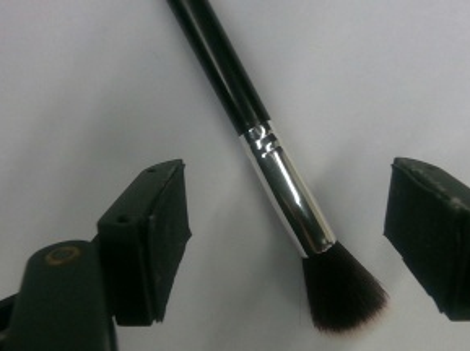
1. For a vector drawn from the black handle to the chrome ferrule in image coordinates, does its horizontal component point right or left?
right
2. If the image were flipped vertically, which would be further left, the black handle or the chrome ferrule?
the black handle
